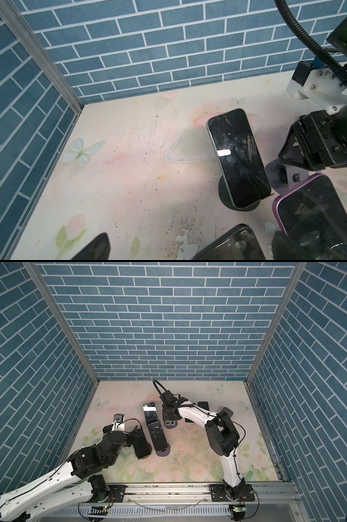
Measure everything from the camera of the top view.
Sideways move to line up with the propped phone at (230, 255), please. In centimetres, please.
4.2 cm to the right
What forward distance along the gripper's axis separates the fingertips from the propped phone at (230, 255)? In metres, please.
Approx. 0.037 m
